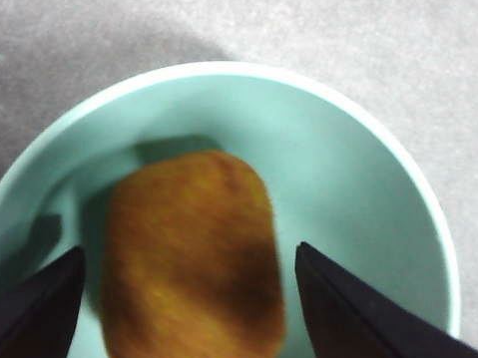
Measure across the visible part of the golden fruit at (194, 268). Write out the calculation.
Real size ≈ 4.8 cm
Opposite edges: (103, 268), (279, 268)
Apparent size = 279 - 103 = 176 px
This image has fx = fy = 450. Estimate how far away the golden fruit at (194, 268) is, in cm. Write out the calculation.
Distance from the camera = focal length × real size / apparent size = 450 × 4.8 / 176 = 12.3 cm
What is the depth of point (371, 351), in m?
0.081
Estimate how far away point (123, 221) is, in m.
0.122
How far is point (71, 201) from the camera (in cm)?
14.2
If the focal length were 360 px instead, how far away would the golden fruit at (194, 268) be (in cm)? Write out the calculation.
Distance from the camera = focal length × real size / apparent size = 360 × 4.8 / 176 = 9.8 cm
